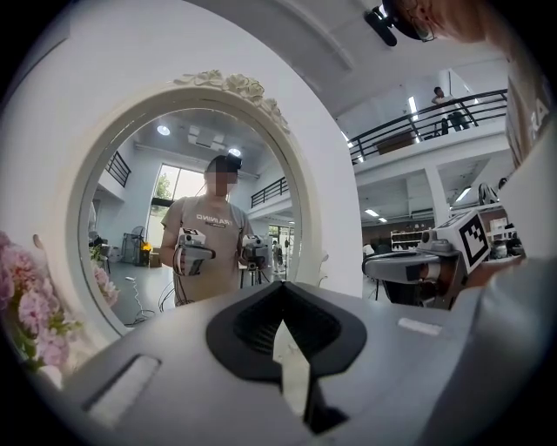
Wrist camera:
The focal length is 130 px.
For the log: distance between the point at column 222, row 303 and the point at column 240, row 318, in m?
around 0.02 meters
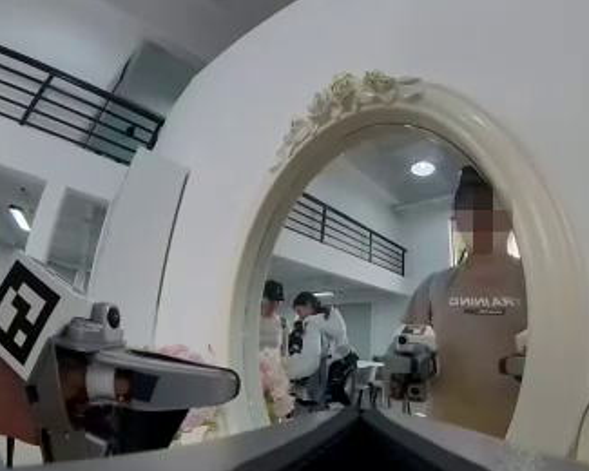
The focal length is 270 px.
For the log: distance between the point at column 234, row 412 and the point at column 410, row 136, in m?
around 0.50 meters
